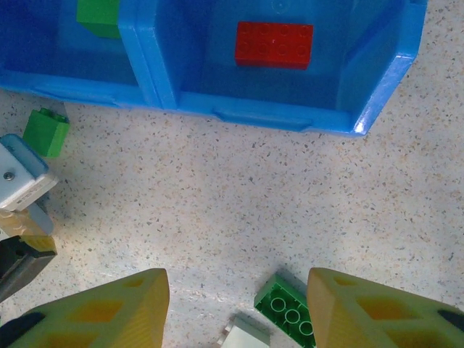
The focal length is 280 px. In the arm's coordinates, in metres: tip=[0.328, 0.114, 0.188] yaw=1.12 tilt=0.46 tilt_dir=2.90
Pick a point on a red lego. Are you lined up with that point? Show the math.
Red lego: at (275, 43)
Going straight down, the gripper lands at: (255, 211)
Offset right in the picture: about 0.018 m
Offset up in the picture: about 0.143 m
Picture right, in the arm's axes = (cos(yaw), sin(yaw)) = (cos(1.12), sin(1.12)) = (0.436, 0.900)
Picture up, in the arm's axes = (-sin(yaw), cos(yaw)) = (-0.900, 0.436)
Move = offset right * picture right + offset up * picture up = 0.018 * (0.436, 0.900) + 0.143 * (-0.900, 0.436) = (-0.121, 0.079) m
New position = tip + move = (0.328, 0.114) + (-0.121, 0.079) = (0.207, 0.193) m
Length of the move = sqrt((-0.121)^2 + 0.079^2) = 0.145 m
Lined up (within 0.02 m)? 0.145 >= 0.02, so no
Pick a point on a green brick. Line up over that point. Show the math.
Green brick: at (286, 308)
Going straight down, the gripper lands at: (255, 211)
Offset right in the picture: about 0.028 m
Offset up in the picture: about -0.085 m
Picture right, in the arm's axes = (cos(yaw), sin(yaw)) = (cos(1.12), sin(1.12)) = (0.436, 0.900)
Picture up, in the arm's axes = (-sin(yaw), cos(yaw)) = (-0.900, 0.436)
Move = offset right * picture right + offset up * picture up = 0.028 * (0.436, 0.900) + (-0.085) * (-0.900, 0.436) = (0.089, -0.012) m
New position = tip + move = (0.328, 0.114) + (0.089, -0.012) = (0.417, 0.102) m
Length of the move = sqrt(0.089^2 + (-0.012)^2) = 0.090 m
Lined up to begin with (within 0.02 m)? 0.090 >= 0.02, so no
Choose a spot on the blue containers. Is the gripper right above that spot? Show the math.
Blue containers: at (377, 87)
Going straight down, the gripper lands at: (255, 211)
Offset right in the picture: about 0.074 m
Offset up in the picture: about 0.085 m
Picture right, in the arm's axes = (cos(yaw), sin(yaw)) = (cos(1.12), sin(1.12)) = (0.436, 0.900)
Picture up, in the arm's axes = (-sin(yaw), cos(yaw)) = (-0.900, 0.436)
Move = offset right * picture right + offset up * picture up = 0.074 * (0.436, 0.900) + 0.085 * (-0.900, 0.436) = (-0.044, 0.104) m
New position = tip + move = (0.328, 0.114) + (-0.044, 0.104) = (0.284, 0.218) m
Length of the move = sqrt((-0.044)^2 + 0.104^2) = 0.113 m
Lined up (within 0.02 m)? 0.113 >= 0.02, so no
